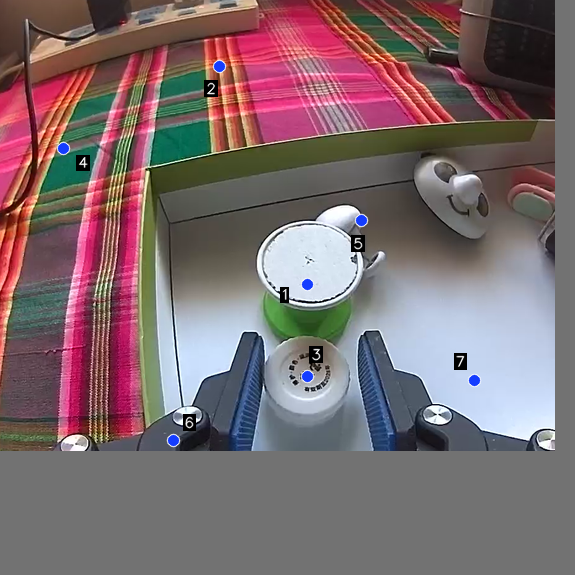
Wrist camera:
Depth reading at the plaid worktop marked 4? 23.1 cm.
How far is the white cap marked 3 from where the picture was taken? 10.8 cm.
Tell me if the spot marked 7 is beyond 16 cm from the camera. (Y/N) N.
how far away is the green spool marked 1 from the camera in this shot 11.5 cm.
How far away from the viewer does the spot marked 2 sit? 28.8 cm.
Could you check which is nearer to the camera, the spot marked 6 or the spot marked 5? The spot marked 6.
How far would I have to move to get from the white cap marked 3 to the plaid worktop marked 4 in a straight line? 22.4 cm.
